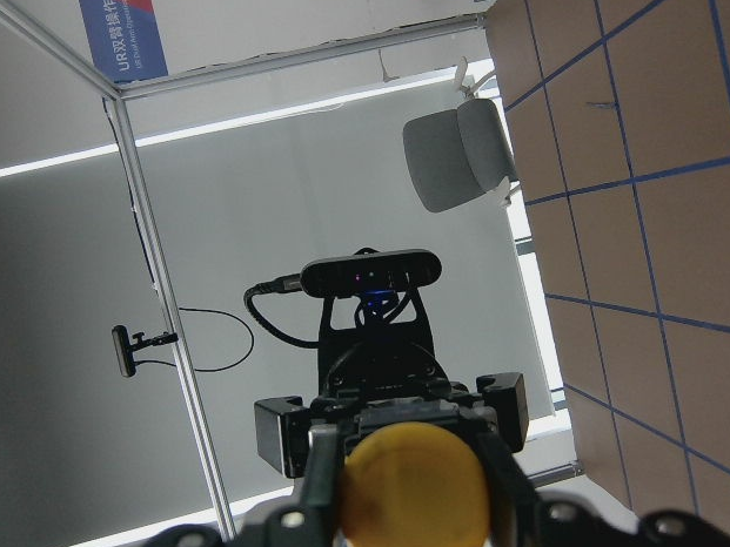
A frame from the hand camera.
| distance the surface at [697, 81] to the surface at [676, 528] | 31 inches |
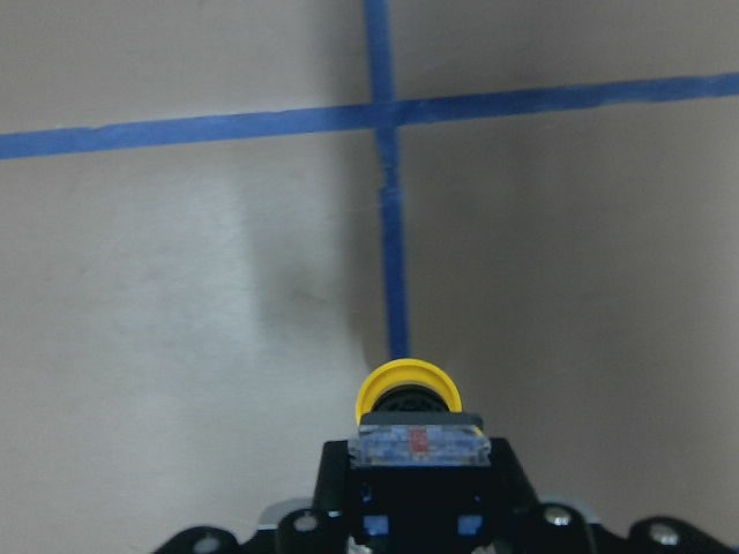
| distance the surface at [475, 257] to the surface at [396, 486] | 5 inches |
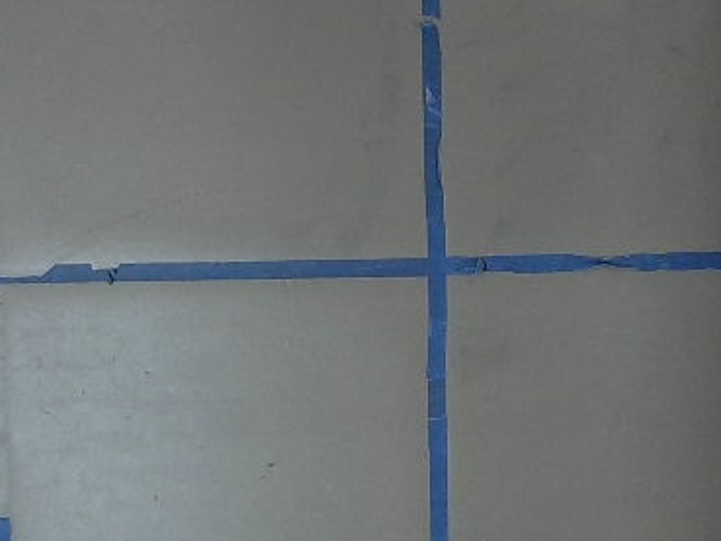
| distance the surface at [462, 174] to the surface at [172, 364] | 8 inches |
